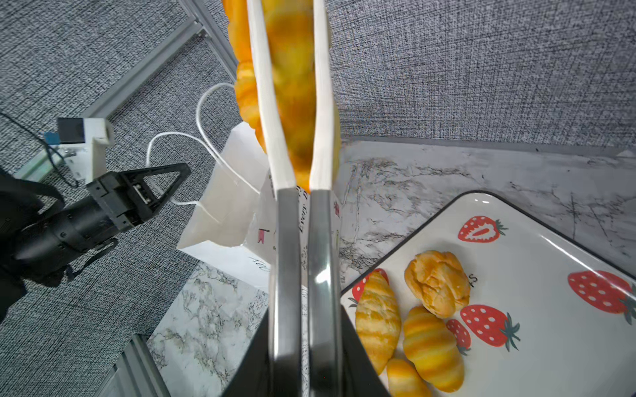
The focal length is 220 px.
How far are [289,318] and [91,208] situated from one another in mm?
331

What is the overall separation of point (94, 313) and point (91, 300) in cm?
3.4

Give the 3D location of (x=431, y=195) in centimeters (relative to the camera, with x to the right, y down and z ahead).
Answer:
(25.0, 0.8, 45.1)

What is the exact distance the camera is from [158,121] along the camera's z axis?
0.58m

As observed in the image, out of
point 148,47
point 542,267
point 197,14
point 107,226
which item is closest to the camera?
point 107,226

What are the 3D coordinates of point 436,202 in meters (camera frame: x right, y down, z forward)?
(0.253, 0.022, 0.438)

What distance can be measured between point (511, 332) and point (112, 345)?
861mm

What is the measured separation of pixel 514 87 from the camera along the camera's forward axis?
0.39 metres

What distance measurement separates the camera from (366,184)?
53.8 cm

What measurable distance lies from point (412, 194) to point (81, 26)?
757 mm

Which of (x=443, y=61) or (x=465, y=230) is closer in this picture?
(x=465, y=230)

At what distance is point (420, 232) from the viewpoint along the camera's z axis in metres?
0.41

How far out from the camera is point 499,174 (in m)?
0.41

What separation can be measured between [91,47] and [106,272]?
1.585 feet

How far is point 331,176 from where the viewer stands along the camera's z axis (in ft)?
0.23

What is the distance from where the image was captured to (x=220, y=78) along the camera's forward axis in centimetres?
69.0

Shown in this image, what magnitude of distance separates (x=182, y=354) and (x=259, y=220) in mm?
477

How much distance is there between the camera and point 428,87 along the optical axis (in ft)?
1.53

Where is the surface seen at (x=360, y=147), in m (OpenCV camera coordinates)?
(0.144, -0.114, 0.616)

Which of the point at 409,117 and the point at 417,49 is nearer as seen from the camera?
the point at 417,49

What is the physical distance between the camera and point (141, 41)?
20.79 inches

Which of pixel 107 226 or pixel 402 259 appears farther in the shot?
pixel 402 259

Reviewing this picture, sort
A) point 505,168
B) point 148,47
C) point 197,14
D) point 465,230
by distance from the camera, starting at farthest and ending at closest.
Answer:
point 197,14 → point 148,47 → point 505,168 → point 465,230
